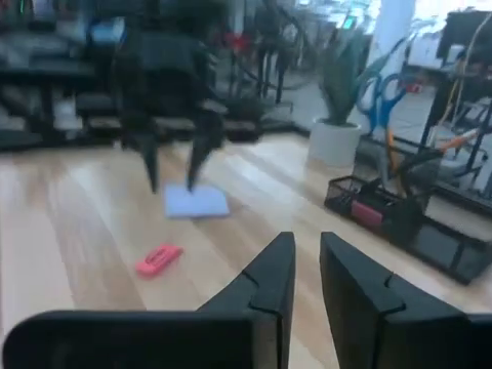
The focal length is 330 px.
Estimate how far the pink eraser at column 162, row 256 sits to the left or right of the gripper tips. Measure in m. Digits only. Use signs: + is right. -0.118
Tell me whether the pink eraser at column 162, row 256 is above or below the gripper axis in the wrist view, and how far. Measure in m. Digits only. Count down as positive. +0.117
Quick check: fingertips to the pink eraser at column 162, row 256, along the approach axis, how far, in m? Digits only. 0.174
